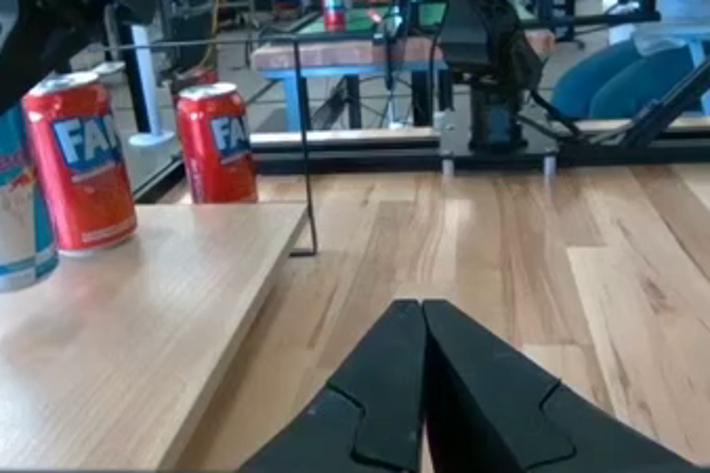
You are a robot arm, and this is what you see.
Q1. To get my fingers lined up with the wooden board at pixel (106, 335), which way and how far do I move sideways? Tell me briefly.
A1. Best guess: 15.7cm left.

Q2. Along the direction of approach, how far does the wooden board at pixel (106, 335) lie ahead of the tips? Tell me briefly.
A2. 24.4cm along the approach axis.

Q3. on the wrist cam picture how far up or down is the wooden board at pixel (106, 335) from where the fingers aim
Tell me briefly.
A3. Just 14.2cm down.

